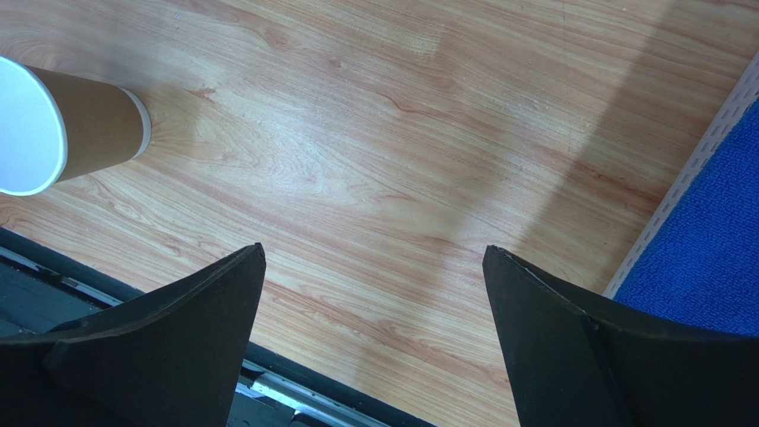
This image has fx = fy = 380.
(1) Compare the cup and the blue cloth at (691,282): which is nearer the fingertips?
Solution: the blue cloth
